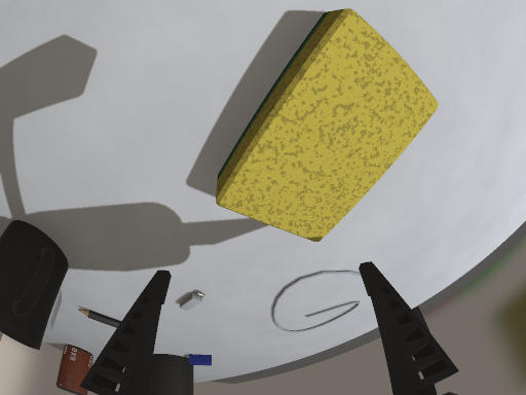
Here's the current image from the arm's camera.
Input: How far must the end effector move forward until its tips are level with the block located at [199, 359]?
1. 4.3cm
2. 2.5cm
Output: 1
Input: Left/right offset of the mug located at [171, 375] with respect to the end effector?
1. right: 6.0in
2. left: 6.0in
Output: 2
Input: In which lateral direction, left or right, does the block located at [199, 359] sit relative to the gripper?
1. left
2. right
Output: 1
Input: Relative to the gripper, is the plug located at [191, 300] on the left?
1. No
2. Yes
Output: 2
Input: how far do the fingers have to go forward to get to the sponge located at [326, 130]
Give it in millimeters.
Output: 21mm
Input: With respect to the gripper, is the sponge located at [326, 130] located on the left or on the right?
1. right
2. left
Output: 1
